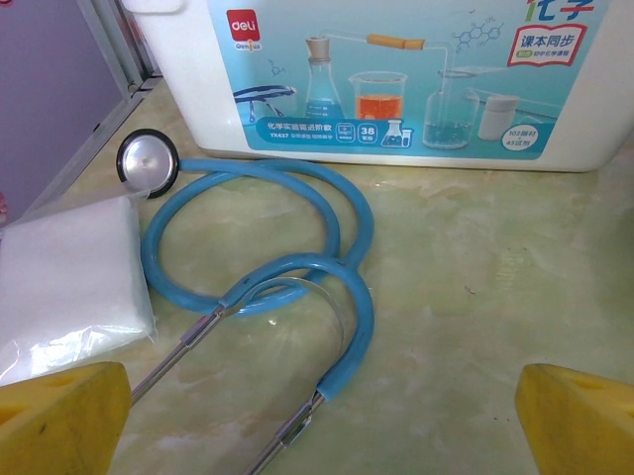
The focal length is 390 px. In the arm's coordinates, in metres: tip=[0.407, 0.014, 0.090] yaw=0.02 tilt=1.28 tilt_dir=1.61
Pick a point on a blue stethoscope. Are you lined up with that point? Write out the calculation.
Blue stethoscope: at (149, 163)
Where the gripper would land if lowered vertically: (335, 450)
Error right in the image ~ -0.118 m
Error up in the image ~ 0.163 m
Image right, in the arm's axes = (cos(yaw), sin(yaw)) = (cos(0.02), sin(0.02)) = (1.000, 0.020)
Image up, in the arm's axes = (-sin(yaw), cos(yaw)) = (-0.020, 1.000)
Move = error right * image right + error up * image up = -0.118 * (1.000, 0.020) + 0.163 * (-0.020, 1.000) = (-0.121, 0.161) m
New position = tip + move = (0.407, 0.014) + (-0.121, 0.161) = (0.286, 0.175) m
Length of the move = sqrt((-0.121)**2 + 0.161**2) = 0.201 m
Lined up (within 0.02 m)? 0.201 >= 0.02, so no
